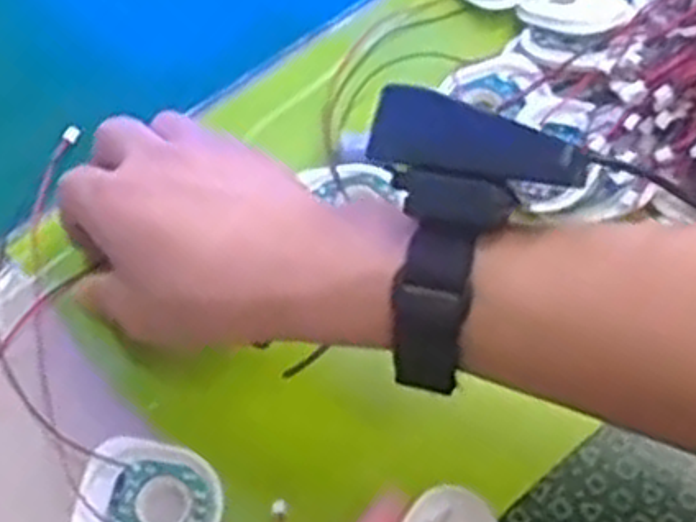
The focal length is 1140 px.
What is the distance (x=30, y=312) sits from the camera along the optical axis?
19.84 inches

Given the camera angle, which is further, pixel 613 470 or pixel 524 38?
pixel 524 38

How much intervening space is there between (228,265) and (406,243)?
0.07 m

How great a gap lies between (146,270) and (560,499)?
7.47 inches

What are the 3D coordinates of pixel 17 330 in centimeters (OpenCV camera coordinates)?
(-14.6, 3.1, 50.0)

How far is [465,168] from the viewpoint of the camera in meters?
0.37

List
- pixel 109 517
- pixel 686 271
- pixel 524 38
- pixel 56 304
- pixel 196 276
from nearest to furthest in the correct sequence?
pixel 686 271, pixel 196 276, pixel 109 517, pixel 56 304, pixel 524 38

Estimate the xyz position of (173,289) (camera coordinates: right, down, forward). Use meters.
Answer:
(-0.064, 0.010, 0.414)

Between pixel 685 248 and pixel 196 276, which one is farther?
pixel 196 276

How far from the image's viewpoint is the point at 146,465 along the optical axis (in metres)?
0.47

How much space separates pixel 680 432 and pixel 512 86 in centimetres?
23.7

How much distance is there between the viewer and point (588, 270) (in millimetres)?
364

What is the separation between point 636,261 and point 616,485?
0.465 ft

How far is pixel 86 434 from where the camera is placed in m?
0.48

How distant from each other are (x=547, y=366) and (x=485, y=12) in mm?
269

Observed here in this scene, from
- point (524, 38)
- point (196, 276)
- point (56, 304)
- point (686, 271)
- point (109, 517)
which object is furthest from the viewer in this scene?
point (524, 38)

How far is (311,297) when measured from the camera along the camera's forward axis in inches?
15.39

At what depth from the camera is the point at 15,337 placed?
498 millimetres

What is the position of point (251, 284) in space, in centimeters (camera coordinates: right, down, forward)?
(-3.4, 0.8, 39.6)

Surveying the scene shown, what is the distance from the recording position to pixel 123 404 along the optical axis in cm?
48.2

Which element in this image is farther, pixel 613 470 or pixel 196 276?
pixel 613 470

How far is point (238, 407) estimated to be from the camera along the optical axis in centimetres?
48.7

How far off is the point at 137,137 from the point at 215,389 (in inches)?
4.46
